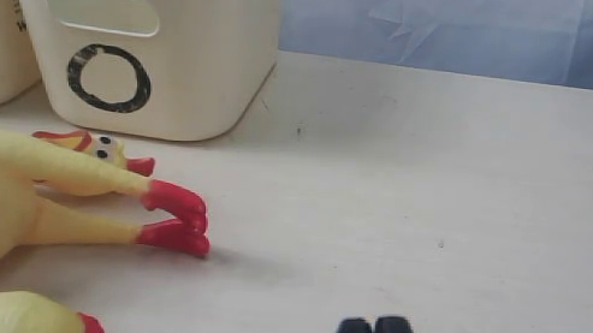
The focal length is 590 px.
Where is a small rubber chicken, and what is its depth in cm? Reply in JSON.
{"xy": [27, 218], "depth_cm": 35.3}
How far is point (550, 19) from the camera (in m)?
0.743
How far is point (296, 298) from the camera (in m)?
0.362
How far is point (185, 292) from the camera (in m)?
0.357
